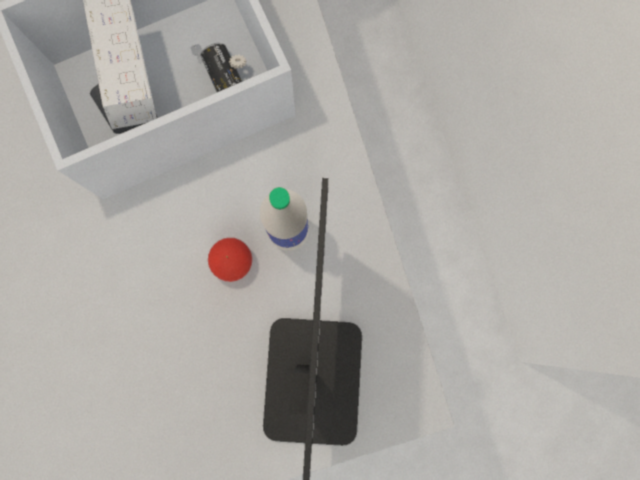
1. Which is the more distant of the monitor at x=331, y=373 and the bottle at x=285, y=218? Return JSON.
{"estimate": "monitor"}
2. What is the distance between the spot at x=304, y=226 and the bottle at x=285, y=218, measured point to point? Measure in centimeters. Return JSON.
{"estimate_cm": 7.9}
3. What's the z-distance of the spot at x=201, y=133 from the camera? Measure in centimeters. Return JSON.
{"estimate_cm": 114.3}
4. Q: distance between the box at x=119, y=62 and the monitor at x=331, y=373? Measure in centimeters. Return JSON.
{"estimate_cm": 64.5}
